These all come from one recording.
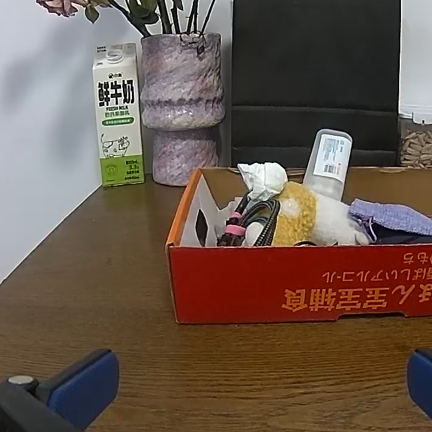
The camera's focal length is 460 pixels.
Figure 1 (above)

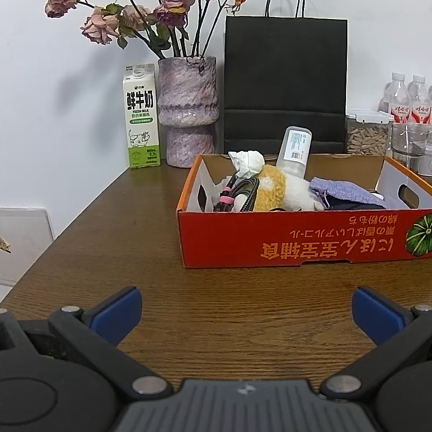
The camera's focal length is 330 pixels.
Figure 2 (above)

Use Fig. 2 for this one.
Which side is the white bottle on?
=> right
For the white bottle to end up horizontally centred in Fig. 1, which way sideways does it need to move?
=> left
